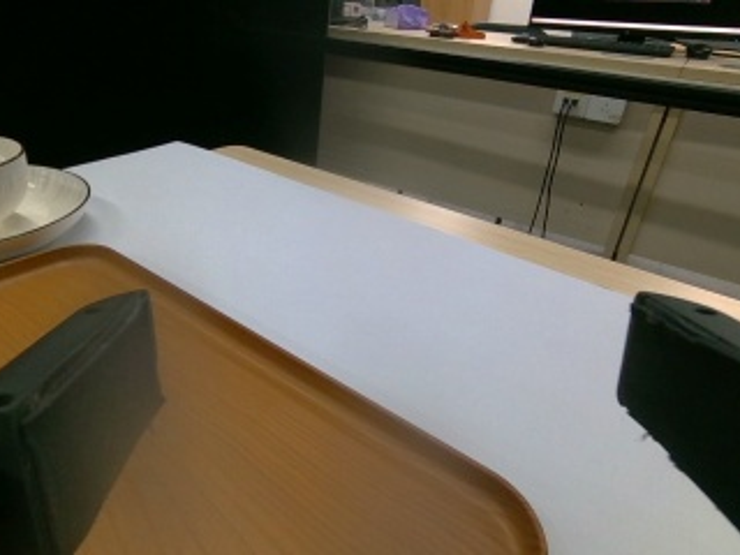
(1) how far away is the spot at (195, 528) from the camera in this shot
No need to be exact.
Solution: about 0.20 m
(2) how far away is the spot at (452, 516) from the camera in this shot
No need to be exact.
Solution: about 0.21 m
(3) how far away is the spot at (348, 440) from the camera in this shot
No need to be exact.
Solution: about 0.24 m
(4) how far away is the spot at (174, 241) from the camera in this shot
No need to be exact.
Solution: about 0.42 m
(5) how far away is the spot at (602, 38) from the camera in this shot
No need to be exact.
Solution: about 1.35 m
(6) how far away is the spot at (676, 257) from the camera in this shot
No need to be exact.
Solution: about 1.35 m
